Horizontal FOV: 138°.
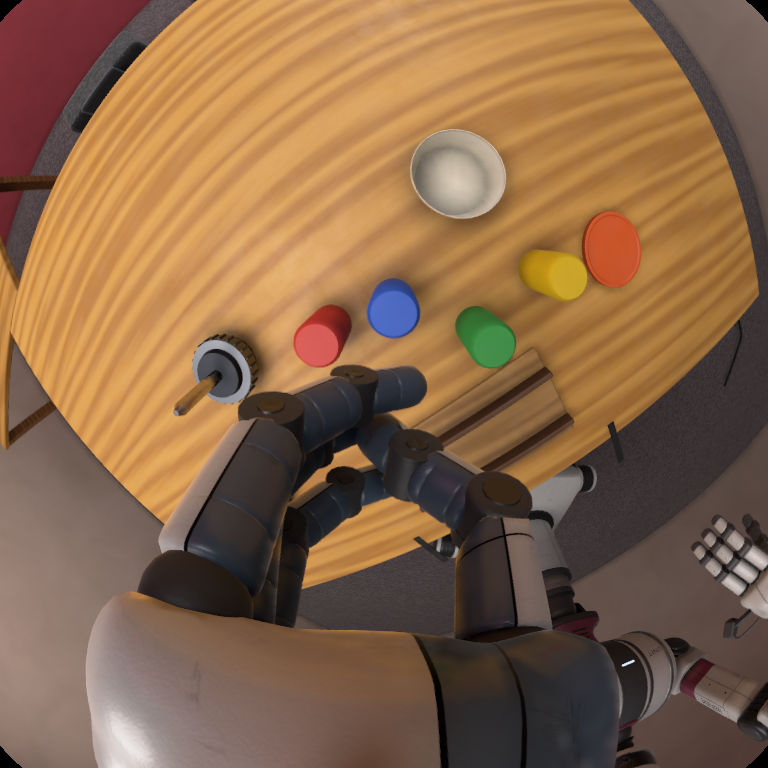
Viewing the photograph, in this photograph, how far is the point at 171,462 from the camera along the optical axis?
54.2 centimetres

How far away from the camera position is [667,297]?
372 mm

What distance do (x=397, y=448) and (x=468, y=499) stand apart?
30 millimetres

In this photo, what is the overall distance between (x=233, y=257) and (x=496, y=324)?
0.349m

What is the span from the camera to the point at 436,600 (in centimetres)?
203.4

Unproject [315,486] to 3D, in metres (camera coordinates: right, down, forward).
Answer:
(-0.027, 0.040, 0.118)

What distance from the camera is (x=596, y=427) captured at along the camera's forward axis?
0.480 m

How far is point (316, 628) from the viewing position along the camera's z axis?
228.3 centimetres

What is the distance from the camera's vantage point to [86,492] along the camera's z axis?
1.386 meters

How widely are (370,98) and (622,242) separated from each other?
399 millimetres

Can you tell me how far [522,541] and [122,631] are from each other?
83mm

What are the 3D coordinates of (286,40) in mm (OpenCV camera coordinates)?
(-135, -474, 237)

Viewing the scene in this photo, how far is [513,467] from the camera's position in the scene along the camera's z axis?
506 mm

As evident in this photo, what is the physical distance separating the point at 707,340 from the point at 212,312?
89.8cm

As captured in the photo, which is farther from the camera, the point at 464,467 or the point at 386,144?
the point at 386,144

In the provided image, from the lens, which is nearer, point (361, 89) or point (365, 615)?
point (361, 89)

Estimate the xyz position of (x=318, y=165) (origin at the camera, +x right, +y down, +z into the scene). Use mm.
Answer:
(-82, -274, 329)

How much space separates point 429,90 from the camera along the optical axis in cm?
27.9

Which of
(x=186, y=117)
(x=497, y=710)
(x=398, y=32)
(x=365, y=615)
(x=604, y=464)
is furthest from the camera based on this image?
(x=365, y=615)

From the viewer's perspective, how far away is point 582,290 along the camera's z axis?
0.299 metres

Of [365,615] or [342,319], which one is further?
[365,615]

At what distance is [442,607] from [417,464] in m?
2.707

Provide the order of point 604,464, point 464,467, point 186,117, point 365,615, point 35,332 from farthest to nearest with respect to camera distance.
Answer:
point 365,615, point 604,464, point 35,332, point 186,117, point 464,467
